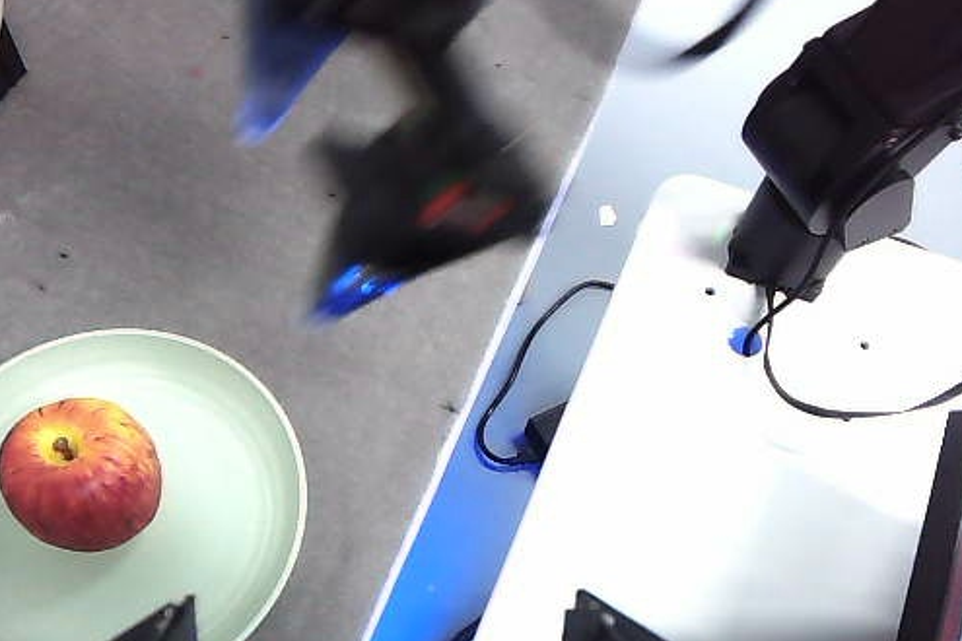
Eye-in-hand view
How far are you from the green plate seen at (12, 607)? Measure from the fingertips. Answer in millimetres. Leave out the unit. 363
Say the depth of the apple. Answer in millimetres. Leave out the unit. 385
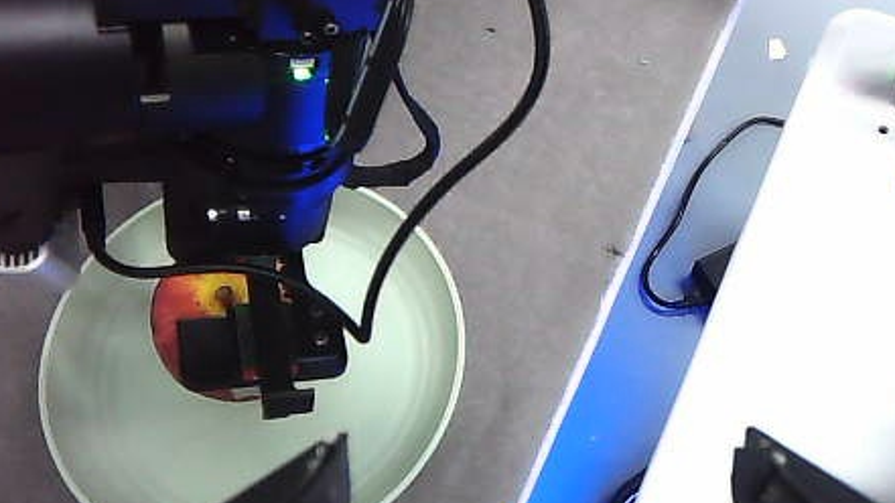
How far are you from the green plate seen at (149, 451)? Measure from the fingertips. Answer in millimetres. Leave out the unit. 367
